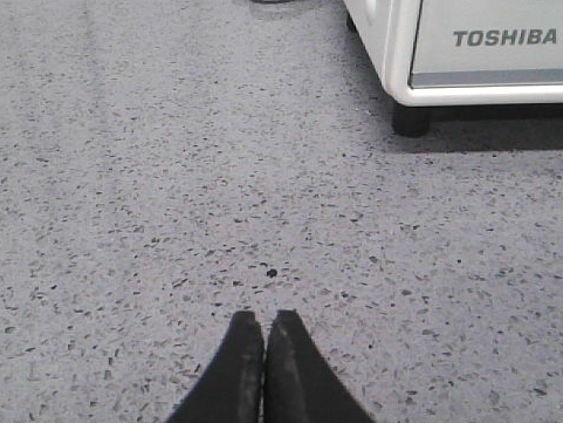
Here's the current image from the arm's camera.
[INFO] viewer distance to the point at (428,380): 162 millimeters
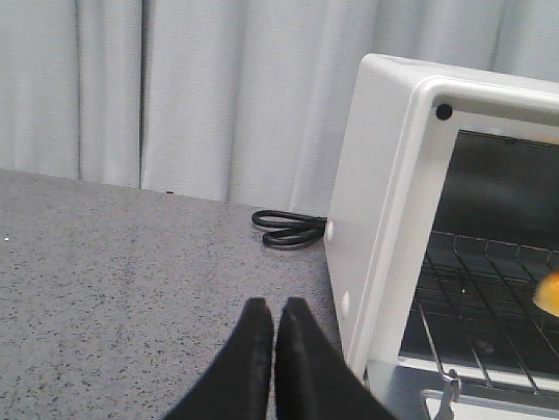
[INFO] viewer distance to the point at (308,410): 71 millimeters
